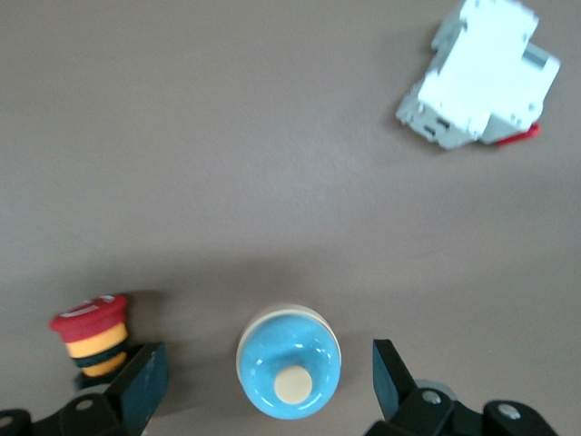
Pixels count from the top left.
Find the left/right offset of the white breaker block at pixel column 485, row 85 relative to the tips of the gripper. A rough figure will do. My estimate is 119 mm right.
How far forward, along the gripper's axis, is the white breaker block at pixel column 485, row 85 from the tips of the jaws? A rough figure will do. 45 mm forward.
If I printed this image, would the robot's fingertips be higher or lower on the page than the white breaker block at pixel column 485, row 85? The robot's fingertips are lower in the image.
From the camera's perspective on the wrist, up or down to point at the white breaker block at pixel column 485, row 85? Looks like up.
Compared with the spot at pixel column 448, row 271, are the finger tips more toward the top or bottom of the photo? The finger tips are nearer the bottom of the photo than the spot at pixel column 448, row 271.
